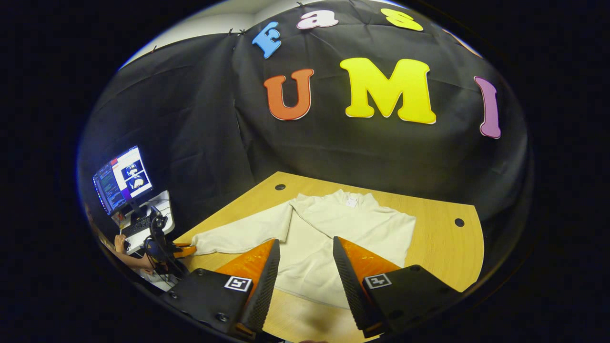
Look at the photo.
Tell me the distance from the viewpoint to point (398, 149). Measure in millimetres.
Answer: roughly 518 mm
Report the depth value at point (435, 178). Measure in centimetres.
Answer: roughly 46.9 cm
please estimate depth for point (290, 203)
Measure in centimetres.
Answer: roughly 61.9 cm
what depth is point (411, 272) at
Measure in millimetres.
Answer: roughly 60 mm
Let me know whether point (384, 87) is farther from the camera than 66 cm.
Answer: no
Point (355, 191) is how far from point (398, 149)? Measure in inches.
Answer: roughly 11.1 in
